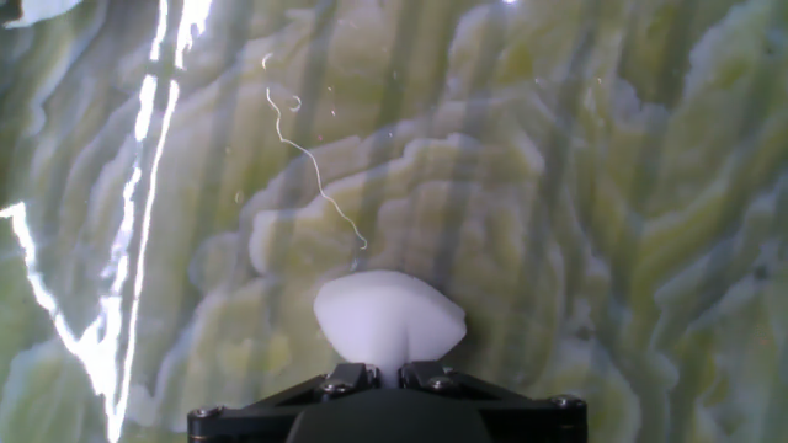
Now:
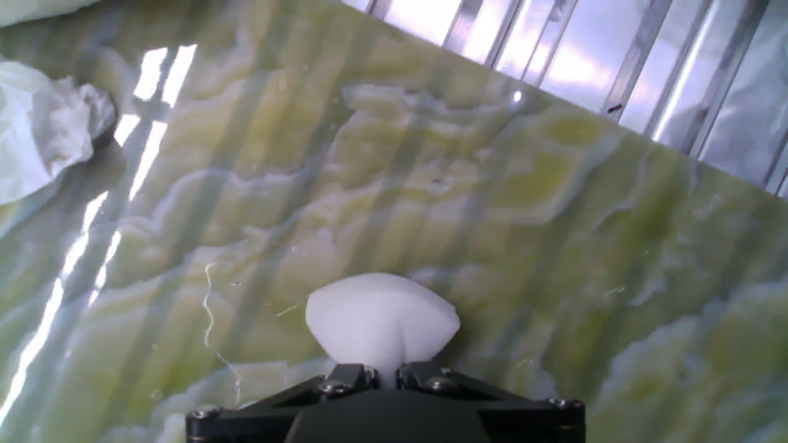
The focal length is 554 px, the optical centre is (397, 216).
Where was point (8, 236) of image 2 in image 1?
[66, 77]
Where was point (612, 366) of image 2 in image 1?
[692, 58]
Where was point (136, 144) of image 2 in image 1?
out of view
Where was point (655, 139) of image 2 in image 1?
out of view
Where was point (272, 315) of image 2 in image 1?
[334, 92]
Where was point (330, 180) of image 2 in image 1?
out of view
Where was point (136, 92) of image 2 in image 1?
out of view
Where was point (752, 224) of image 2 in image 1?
out of view
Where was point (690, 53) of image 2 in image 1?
out of view
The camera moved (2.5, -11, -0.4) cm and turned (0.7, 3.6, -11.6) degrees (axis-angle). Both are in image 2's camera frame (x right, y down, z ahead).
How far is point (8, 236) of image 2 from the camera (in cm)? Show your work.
Match in image 1: (66, 77)
Lens distortion: small
With the camera's turn undone = (66, 77) rotated by (-0.7, -3.6, 11.6) degrees = (54, 9)
Disparity in y = 9 − 236 = -227 px
Pixels from centre = 9 − 216 = -207 px
Depth = (focal length × move down − pixels from centre × move ahead) / disparity = (554 × (-11) − (-207) × (-0.4)) / (-227) = (-6094 − 82.8) / (-227) = -6176.8 / (-227) = 27.2 cm
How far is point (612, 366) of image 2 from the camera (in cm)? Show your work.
Match in image 1: (692, 58)
Lens distortion: small
With the camera's turn undone = (692, 58) rotated by (-0.7, -3.6, 11.6) degrees = (672, 127)
Disparity in y = 127 − 366 = -239 px
Pixels from centre = 127 − 216 = -89 px
Depth = (focal length × move down − pixels from centre × move ahead) / disparity = (554 × (-11) − (-89) × (-0.4)) / (-239) = (-6094 − 35.6) / (-239) = -6129.6 / (-239) = 25.6 cm
